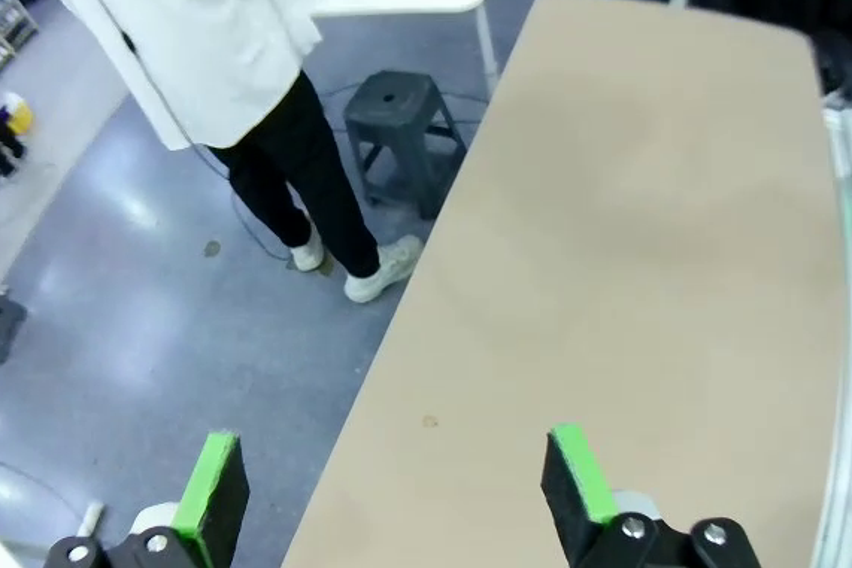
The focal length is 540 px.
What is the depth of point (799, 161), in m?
0.664
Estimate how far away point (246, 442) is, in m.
1.695
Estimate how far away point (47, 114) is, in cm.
347.0
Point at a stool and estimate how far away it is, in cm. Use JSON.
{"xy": [391, 112], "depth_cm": 163.8}
